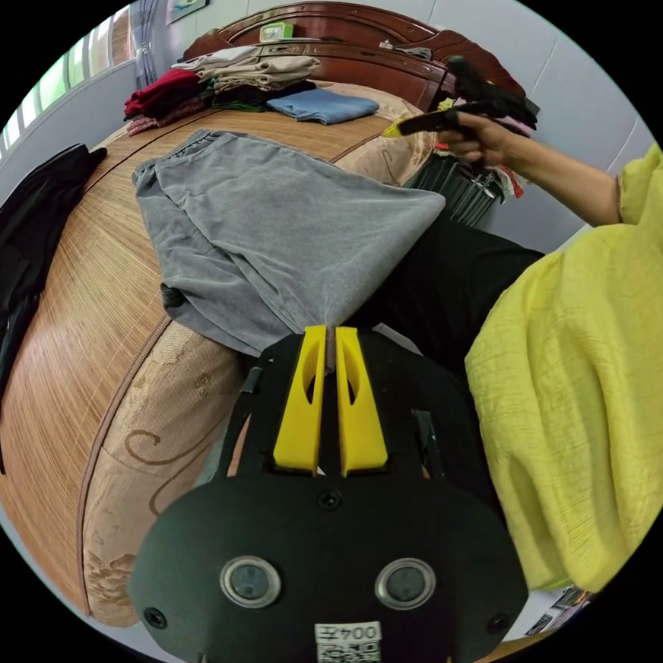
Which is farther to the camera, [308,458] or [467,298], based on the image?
[467,298]

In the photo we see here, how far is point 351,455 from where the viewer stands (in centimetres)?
6.3

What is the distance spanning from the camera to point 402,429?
7.0 cm

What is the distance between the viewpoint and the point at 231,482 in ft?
0.155

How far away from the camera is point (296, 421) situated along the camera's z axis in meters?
0.072

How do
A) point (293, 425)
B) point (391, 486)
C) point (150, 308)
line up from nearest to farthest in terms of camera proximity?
point (391, 486)
point (293, 425)
point (150, 308)

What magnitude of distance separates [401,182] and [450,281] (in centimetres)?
50.7

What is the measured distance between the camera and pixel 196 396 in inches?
9.06

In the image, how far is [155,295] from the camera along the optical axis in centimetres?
22.4

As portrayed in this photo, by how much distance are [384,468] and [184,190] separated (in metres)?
0.472

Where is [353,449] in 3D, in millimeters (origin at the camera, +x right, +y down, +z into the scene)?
(7, 39, 64)

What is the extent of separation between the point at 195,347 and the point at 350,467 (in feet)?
0.757

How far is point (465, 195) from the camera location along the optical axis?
2.268 feet

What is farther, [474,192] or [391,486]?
[474,192]

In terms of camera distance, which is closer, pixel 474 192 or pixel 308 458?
pixel 308 458

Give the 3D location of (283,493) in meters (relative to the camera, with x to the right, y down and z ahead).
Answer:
(-0.012, 0.042, 0.046)

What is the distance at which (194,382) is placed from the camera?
8.84 inches

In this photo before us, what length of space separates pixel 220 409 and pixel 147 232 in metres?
0.321

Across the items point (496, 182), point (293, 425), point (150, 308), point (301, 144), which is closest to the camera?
point (293, 425)

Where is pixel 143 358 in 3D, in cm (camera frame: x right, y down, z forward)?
(-22.2, 3.1, 19.5)

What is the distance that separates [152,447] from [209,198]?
14.69 inches

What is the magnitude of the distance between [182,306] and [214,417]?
0.520 ft

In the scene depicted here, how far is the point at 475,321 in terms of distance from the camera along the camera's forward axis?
22.9 cm
